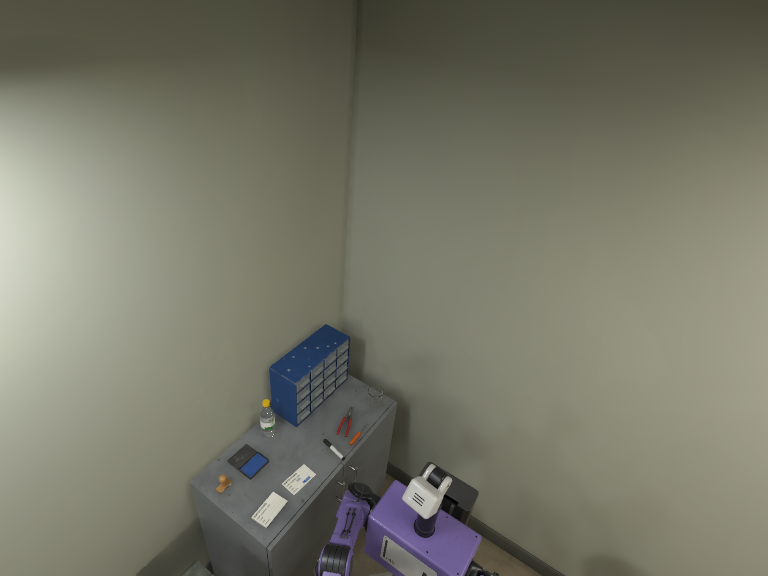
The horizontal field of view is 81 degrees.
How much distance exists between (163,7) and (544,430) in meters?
2.052

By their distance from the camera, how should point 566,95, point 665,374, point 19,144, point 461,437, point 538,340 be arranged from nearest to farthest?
1. point 19,144
2. point 566,95
3. point 665,374
4. point 538,340
5. point 461,437

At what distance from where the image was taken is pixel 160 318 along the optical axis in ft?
4.735

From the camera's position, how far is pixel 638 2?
1210 millimetres

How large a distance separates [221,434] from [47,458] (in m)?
0.727

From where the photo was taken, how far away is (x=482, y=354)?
2.044 metres

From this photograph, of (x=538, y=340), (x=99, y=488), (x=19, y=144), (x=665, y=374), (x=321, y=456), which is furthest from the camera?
(x=321, y=456)

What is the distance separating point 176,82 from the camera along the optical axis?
119.1 centimetres

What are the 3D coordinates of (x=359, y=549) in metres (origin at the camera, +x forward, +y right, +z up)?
(2.503, -0.136, -1.447)

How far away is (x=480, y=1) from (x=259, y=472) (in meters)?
1.957

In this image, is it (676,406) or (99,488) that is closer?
(99,488)

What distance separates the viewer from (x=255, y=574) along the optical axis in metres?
1.931

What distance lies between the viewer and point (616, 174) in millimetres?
1421

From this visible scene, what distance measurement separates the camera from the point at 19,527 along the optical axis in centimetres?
130.6

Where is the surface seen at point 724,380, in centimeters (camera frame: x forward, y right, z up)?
(151.2, 113.9, -30.9)

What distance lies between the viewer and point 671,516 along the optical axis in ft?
6.115

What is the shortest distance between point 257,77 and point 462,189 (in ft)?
2.685

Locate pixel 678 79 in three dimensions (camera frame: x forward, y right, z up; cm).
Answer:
(123.4, 80.3, 56.9)

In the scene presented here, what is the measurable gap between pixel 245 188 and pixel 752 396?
1.819m

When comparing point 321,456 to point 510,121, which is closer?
point 510,121

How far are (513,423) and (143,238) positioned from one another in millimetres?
1725

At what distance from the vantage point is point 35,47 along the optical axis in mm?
916

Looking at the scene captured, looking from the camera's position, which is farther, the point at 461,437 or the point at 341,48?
the point at 461,437
